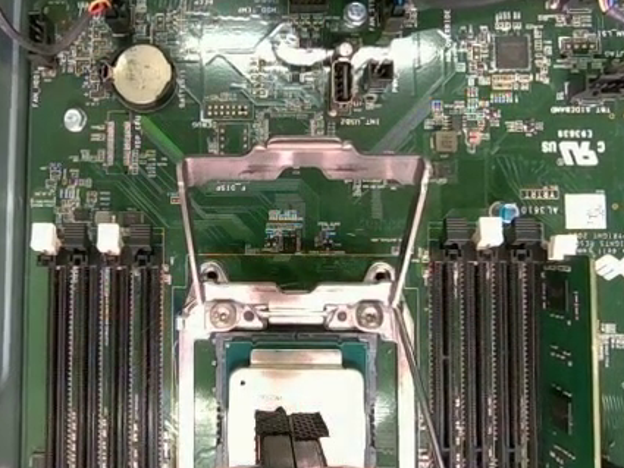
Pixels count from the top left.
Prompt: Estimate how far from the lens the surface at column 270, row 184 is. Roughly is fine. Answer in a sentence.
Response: The picture puts the surface at column 270, row 184 at a depth of 19 cm.

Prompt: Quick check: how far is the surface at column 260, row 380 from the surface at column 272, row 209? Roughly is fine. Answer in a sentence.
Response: The real-world distance between the surface at column 260, row 380 and the surface at column 272, row 209 is approximately 5 cm.

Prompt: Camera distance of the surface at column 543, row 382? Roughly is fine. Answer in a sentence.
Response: By my estimate, the surface at column 543, row 382 is 19 cm from the camera.

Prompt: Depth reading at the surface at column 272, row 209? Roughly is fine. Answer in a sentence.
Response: The surface at column 272, row 209 sits 19 cm from the camera.

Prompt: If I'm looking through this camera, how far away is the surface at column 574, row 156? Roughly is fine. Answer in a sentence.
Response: Measured from the camera, the surface at column 574, row 156 is 20 cm away.

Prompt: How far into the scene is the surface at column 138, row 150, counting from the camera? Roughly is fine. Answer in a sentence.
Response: Along the camera's viewing axis, the surface at column 138, row 150 is 19 cm out.

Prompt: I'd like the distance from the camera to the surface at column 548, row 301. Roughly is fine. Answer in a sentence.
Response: From the viewpoint of this photo, the surface at column 548, row 301 is 18 cm away.

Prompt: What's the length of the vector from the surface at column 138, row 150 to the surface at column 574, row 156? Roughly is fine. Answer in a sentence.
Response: The estimated distance from the surface at column 574, row 156 to the surface at column 138, row 150 is 14 cm.

